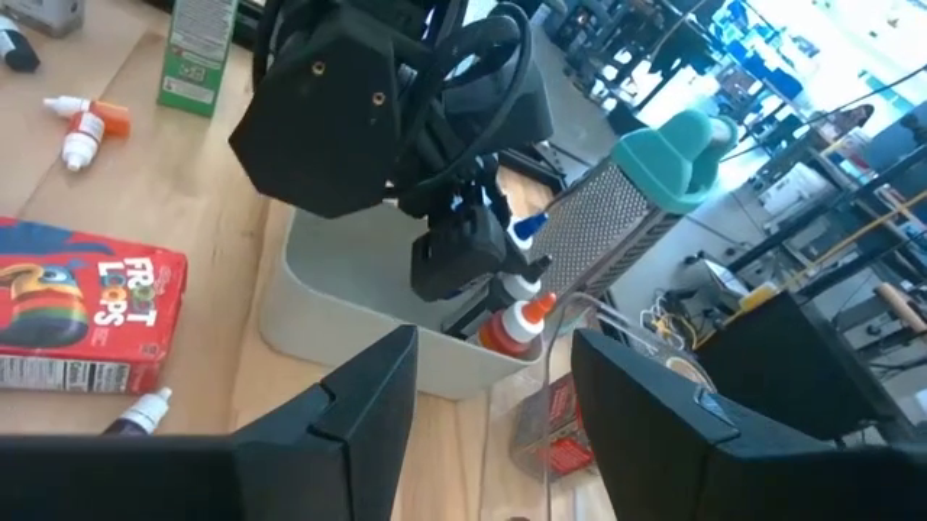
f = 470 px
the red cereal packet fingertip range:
24 cm.
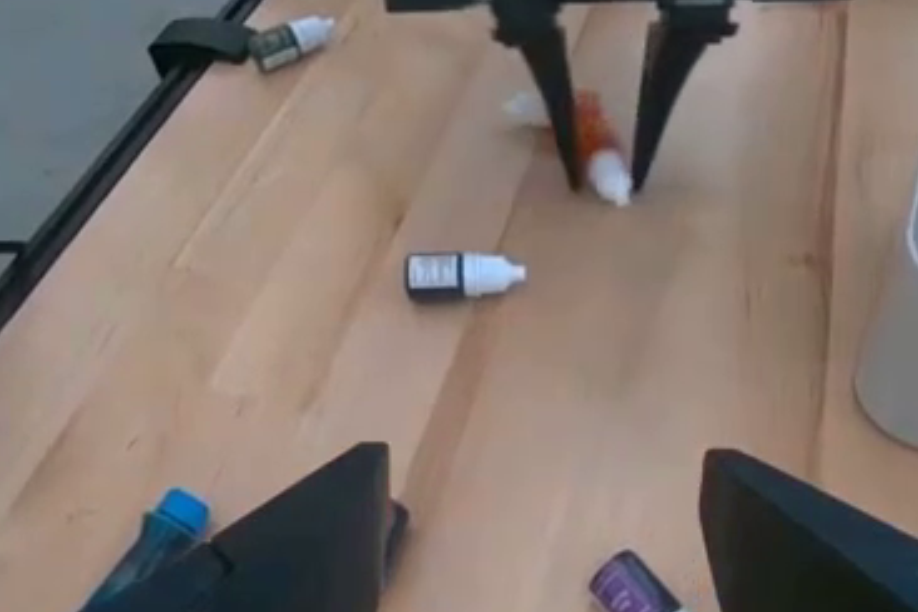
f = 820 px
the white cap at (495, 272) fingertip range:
22 cm.
